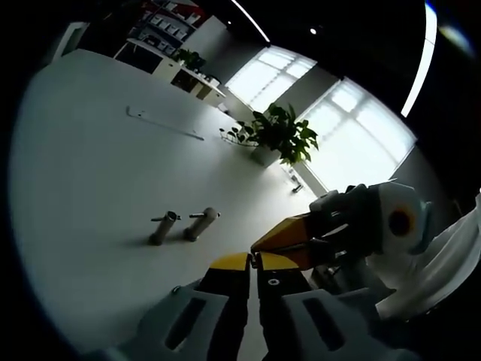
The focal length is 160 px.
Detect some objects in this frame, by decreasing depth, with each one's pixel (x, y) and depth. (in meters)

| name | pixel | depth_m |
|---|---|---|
| white window blind | [273, 70] | 2.977 |
| white cabinet | [213, 98] | 2.859 |
| green potted plant | [192, 60] | 2.328 |
| white window blind | [361, 141] | 2.000 |
| white cabinet | [167, 68] | 1.822 |
| green potted plant | [276, 134] | 0.785 |
| gray metal cylinder | [203, 220] | 0.208 |
| gray metal cylinder | [167, 222] | 0.156 |

